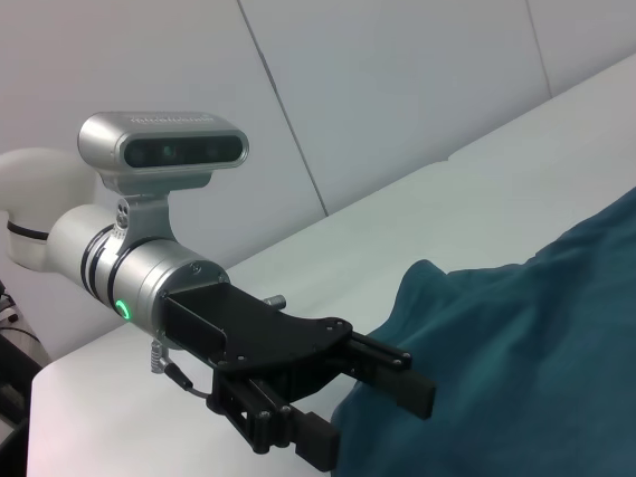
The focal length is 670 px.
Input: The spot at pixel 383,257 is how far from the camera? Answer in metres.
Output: 0.738 m
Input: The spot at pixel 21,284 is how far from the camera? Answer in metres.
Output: 0.854 m
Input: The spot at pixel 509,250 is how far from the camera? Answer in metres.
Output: 0.632 m
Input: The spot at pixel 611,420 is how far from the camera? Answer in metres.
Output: 0.388 m
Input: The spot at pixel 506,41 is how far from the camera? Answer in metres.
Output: 0.984 m
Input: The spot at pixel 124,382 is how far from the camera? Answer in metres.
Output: 0.724 m
